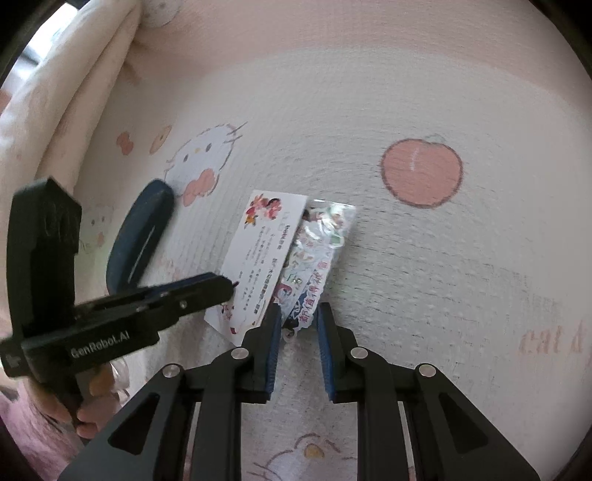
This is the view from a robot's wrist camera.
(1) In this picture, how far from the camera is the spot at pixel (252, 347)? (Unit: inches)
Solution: ~3.4 inches
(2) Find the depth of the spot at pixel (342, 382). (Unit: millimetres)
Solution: ~70 millimetres
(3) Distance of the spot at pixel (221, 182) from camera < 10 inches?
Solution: yes
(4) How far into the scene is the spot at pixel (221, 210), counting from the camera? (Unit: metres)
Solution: ~0.197 metres
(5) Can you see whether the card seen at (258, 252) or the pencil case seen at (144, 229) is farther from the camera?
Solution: the pencil case
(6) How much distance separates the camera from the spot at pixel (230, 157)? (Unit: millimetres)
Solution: ~210 millimetres
